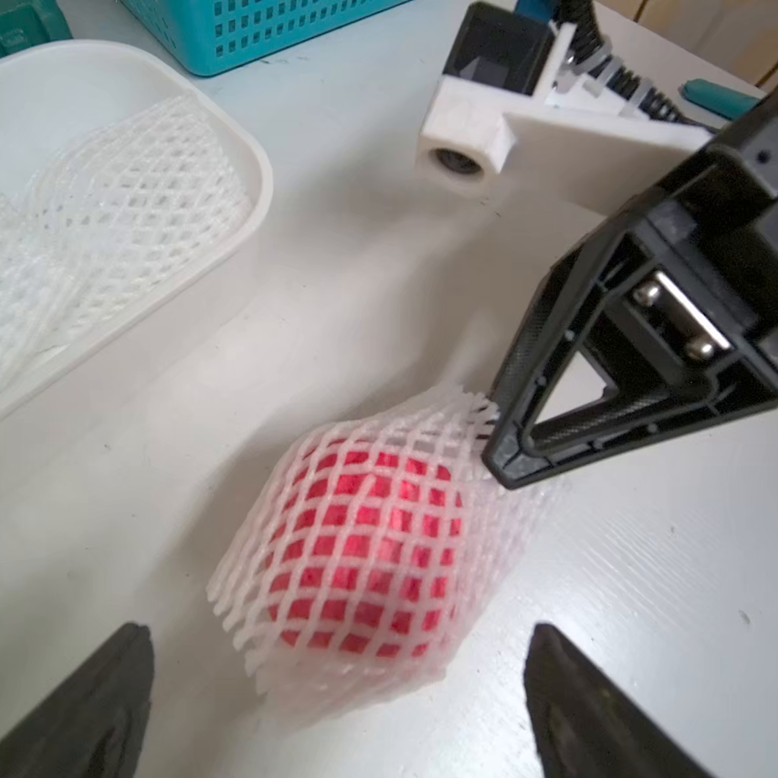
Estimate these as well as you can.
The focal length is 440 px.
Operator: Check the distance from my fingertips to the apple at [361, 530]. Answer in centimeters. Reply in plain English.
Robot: The apple at [361, 530] lies roughly 4.4cm from the fingertips.
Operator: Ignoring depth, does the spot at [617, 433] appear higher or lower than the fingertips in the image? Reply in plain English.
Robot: The spot at [617, 433] is higher in the image.
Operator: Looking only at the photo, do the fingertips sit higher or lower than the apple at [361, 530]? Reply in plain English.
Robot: In the photo, the fingertips appear lower than the apple at [361, 530].
